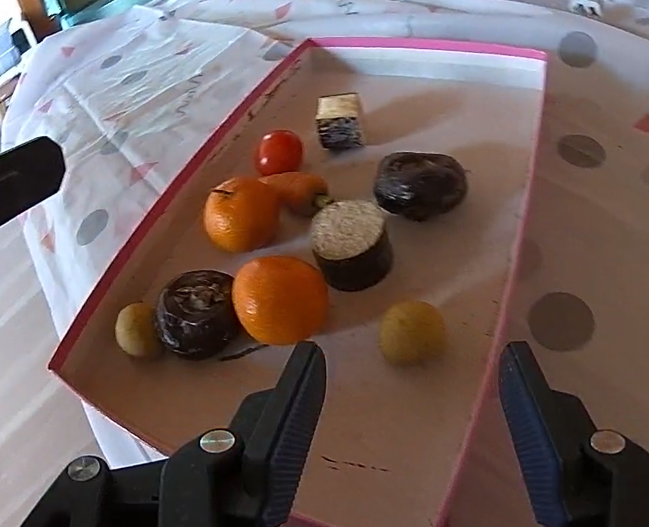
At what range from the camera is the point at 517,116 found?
0.884ft

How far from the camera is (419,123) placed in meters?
0.29

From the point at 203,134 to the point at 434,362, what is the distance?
0.25 meters

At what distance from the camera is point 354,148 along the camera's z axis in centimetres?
28.3

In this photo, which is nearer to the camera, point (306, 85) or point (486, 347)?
point (486, 347)

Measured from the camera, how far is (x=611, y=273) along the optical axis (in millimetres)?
194

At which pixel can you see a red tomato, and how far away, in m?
(279, 151), 0.267 m

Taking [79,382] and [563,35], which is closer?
[79,382]

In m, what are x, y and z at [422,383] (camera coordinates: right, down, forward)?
(0.039, 0.050, 0.184)

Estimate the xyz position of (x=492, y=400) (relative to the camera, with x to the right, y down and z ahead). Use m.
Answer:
(0.066, 0.057, 0.173)

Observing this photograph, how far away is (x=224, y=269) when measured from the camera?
0.25 meters

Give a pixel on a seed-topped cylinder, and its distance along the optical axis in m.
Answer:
[354,243], 0.202 m

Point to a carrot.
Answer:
(301,188)

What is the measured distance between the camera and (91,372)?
218 mm

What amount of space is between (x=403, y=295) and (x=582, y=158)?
0.464 ft

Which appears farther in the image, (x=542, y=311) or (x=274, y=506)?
(x=542, y=311)

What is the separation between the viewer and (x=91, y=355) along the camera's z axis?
0.718 feet

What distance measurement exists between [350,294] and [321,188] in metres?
0.06

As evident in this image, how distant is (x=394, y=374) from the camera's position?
0.19 m

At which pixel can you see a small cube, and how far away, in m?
(340, 120), 0.261 m

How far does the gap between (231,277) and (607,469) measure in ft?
0.60

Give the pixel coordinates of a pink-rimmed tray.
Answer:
(516, 222)
